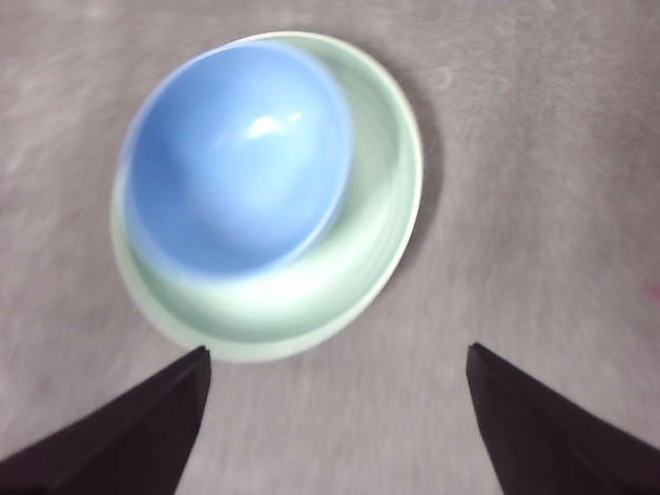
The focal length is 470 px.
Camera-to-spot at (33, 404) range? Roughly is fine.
336 mm.

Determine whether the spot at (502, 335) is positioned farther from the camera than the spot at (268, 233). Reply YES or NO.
NO.

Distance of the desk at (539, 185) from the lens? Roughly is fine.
269 mm.

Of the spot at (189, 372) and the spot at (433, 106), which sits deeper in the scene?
The spot at (433, 106).

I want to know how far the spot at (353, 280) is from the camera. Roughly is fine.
280 mm.

